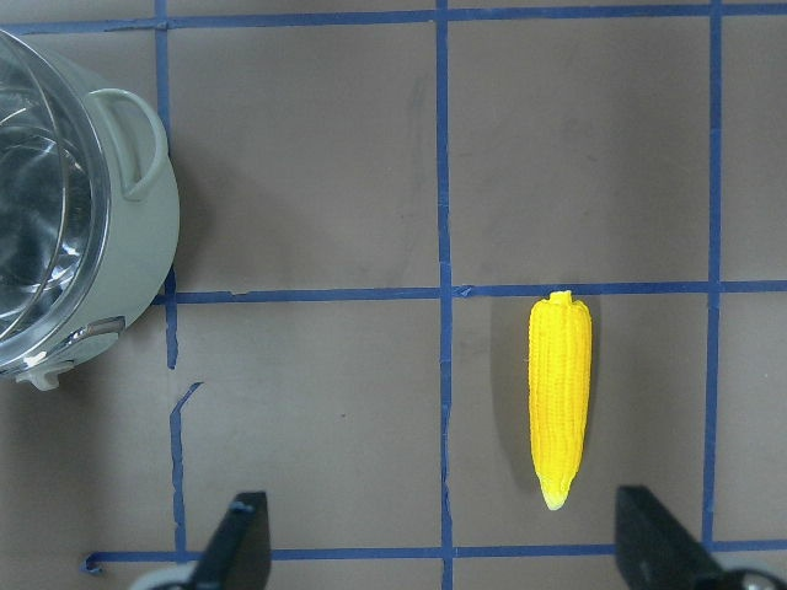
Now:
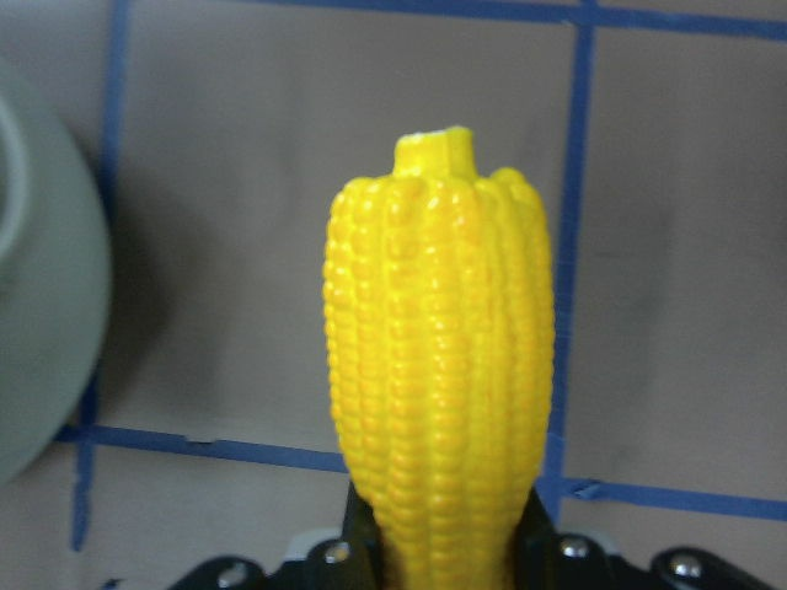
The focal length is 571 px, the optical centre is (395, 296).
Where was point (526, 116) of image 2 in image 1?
[409, 78]
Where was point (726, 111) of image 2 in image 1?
[524, 63]
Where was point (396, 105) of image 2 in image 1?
[331, 78]
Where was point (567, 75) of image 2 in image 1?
[430, 51]
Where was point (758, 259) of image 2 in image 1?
[550, 149]
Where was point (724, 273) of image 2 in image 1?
[532, 159]
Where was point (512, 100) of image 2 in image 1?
[399, 69]
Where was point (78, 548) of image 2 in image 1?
[173, 366]
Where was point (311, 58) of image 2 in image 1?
[277, 55]
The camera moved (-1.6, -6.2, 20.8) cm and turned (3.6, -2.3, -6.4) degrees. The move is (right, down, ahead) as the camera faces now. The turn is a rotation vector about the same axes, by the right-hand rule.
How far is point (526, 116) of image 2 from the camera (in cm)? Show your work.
Same point in image 1: (409, 78)
Lens distortion: small
With the camera's turn undone = (409, 78) rotated by (-3.6, 2.3, 6.4) degrees = (453, 122)
Parallax in x = 453 - 526 = -73 px
Pixels from centre = 453 - 395 = 58 px
Depth = (focal length * move right - pixels from centre * move ahead) / parallax = (571 * (-1.6) - 58 * 20.8) / (-73) = (-913.6 - 1206.4) / (-73) = -2120 / (-73) = 29.0 cm
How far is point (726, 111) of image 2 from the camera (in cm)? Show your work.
Same point in image 1: (524, 63)
Lens distortion: small
With the camera's turn undone = (524, 63) rotated by (-3.6, 2.3, 6.4) degrees = (568, 118)
Parallax in x = 568 - 726 = -158 px
Pixels from centre = 568 - 395 = 173 px
Depth = (focal length * move right - pixels from centre * move ahead) / parallax = (571 * (-1.6) - 173 * 20.8) / (-158) = (-913.6 - 3598.4) / (-158) = -4512 / (-158) = 28.6 cm
